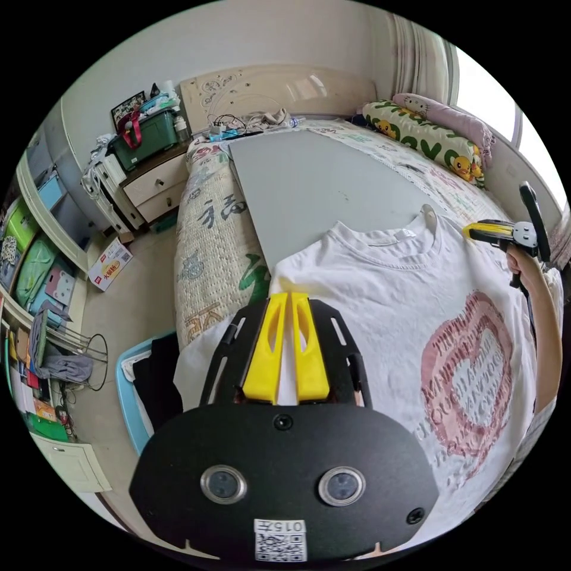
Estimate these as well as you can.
[request] Who is nearer to the camera, the spot at (354, 170) or the spot at (193, 345)?
[reply] spot at (193, 345)
[request] Who is nearer to the camera, the spot at (310, 217) or the spot at (328, 280)?
[reply] spot at (328, 280)
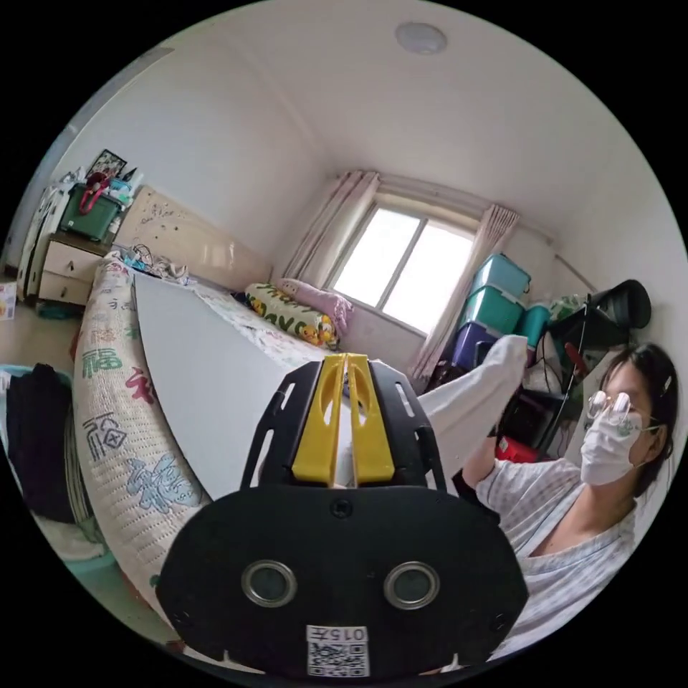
[request] Who is nearer to the camera, the spot at (303, 240) or the spot at (214, 271)?
[reply] spot at (214, 271)
[request] Who is nearer to the camera, the spot at (302, 335) or the spot at (293, 356)?
[reply] spot at (293, 356)
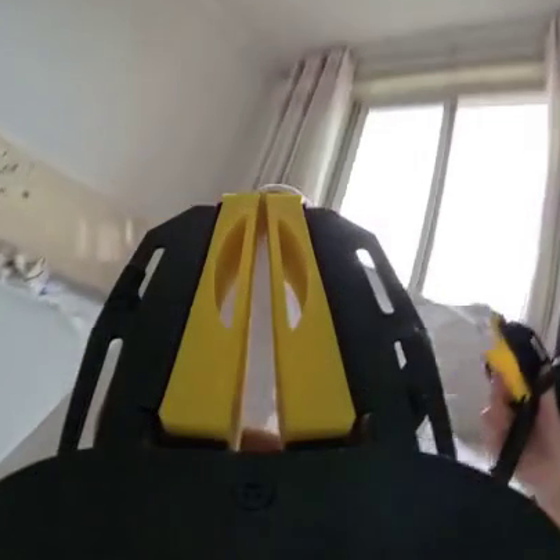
[request] Who is nearer to the camera, the spot at (495, 244) or the spot at (256, 168)?
[reply] spot at (495, 244)
[request] Who is nearer to the camera, the spot at (512, 172) or the spot at (263, 4)?
[reply] spot at (512, 172)
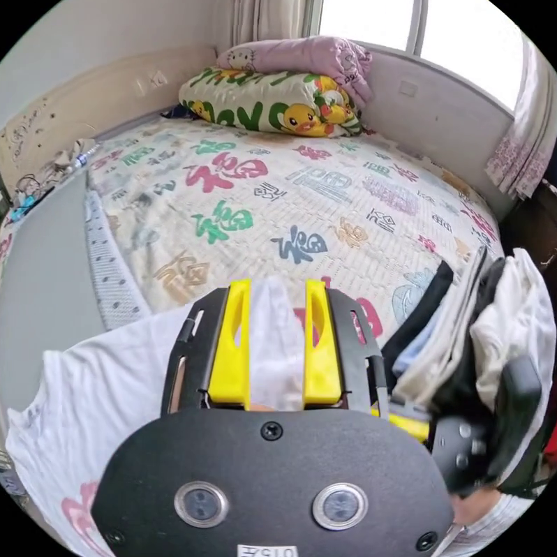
[request] Who is nearer to the camera, the spot at (131, 412) or the spot at (405, 239)?
[reply] spot at (131, 412)
[request] Who is nearer to the camera, the spot at (340, 182) or the spot at (112, 373)?
[reply] spot at (112, 373)
